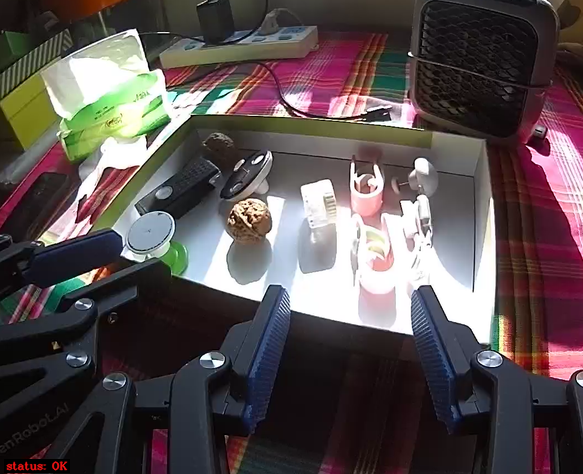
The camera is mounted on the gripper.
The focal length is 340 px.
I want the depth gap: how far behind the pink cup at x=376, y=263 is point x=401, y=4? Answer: 10.3 inches.
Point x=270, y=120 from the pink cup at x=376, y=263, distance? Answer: 5.5 inches.
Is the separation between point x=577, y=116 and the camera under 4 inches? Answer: Nope.
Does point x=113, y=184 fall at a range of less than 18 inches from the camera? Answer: Yep.
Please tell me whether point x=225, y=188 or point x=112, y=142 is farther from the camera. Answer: Point x=112, y=142.
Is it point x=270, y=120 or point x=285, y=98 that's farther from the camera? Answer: Point x=285, y=98.
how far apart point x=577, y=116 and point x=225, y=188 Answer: 14.7 inches.
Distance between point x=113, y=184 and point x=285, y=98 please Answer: 7.8 inches.
